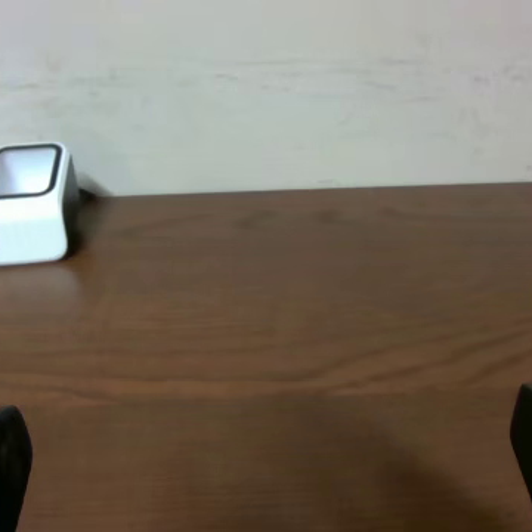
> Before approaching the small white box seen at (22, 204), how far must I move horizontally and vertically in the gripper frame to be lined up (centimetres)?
22.3 to the left, 6.4 down
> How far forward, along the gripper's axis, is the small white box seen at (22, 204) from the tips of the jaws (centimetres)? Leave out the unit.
35.8
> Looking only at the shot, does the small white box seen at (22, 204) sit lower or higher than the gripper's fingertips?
higher
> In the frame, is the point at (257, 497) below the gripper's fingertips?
yes
